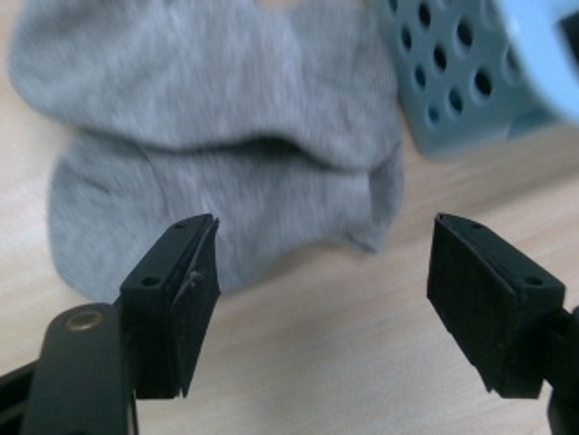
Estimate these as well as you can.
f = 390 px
far object the spot at pixel 397,294 vs the spot at pixel 462,109 ... The spot at pixel 397,294
which nearer the spot at pixel 424,332 vs the spot at pixel 451,28 ... The spot at pixel 451,28
the spot at pixel 277,396 camera depth ... 15.3 centimetres
the spot at pixel 417,238 depth estimate ... 16.3 centimetres
